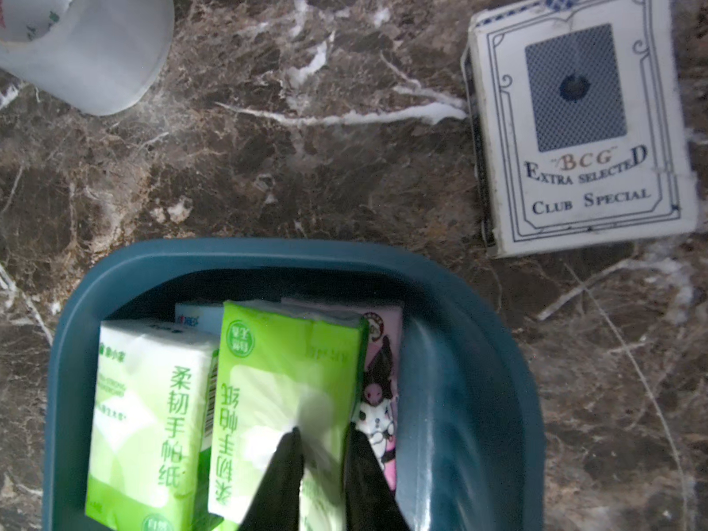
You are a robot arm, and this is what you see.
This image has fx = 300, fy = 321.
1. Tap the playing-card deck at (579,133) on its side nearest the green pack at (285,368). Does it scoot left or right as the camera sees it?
Right.
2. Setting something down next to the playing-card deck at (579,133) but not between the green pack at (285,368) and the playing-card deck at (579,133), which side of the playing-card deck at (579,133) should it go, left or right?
Right.
